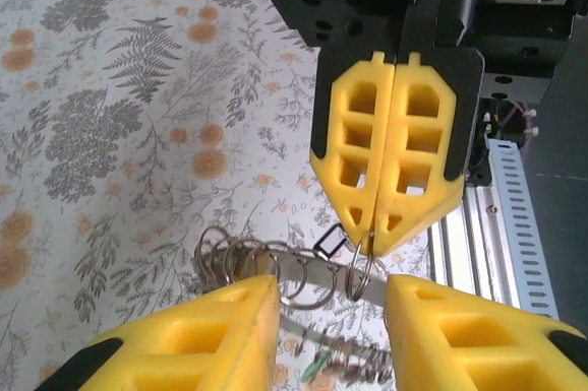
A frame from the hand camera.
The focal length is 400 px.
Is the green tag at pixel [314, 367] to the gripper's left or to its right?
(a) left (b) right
a

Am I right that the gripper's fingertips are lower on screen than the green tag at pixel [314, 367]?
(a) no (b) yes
a

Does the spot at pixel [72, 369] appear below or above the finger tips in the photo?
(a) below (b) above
a

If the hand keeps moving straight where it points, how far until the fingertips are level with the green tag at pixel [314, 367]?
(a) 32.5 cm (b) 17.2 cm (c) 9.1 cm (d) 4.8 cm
b

